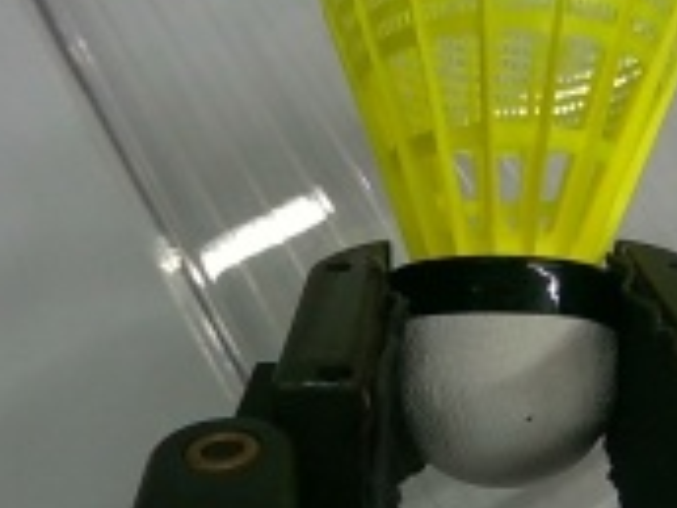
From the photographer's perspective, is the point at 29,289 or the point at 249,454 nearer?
the point at 249,454

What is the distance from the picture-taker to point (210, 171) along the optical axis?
0.631ft

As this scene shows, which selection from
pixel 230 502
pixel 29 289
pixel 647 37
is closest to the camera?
pixel 230 502

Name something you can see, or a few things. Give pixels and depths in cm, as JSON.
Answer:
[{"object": "yellow shuttlecock", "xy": [529, 33], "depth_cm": 8.8}]

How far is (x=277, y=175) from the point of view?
192mm

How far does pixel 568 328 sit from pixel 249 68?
0.128 metres

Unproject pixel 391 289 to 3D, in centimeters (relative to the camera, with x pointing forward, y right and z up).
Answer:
(9.8, 0.6, -0.4)

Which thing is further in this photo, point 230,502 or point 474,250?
point 474,250

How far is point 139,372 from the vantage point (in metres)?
0.179

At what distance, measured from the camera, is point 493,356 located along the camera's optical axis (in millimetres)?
91

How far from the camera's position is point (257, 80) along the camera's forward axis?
0.199 meters

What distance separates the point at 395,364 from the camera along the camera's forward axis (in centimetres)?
9.2

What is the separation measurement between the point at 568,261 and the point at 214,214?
110 millimetres

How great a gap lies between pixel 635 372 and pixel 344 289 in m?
0.033

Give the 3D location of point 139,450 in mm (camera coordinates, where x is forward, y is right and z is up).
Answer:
(174, -39, -40)

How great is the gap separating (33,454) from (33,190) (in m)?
0.056

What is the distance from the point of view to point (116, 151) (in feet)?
0.637

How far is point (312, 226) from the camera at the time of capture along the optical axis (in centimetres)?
18.8
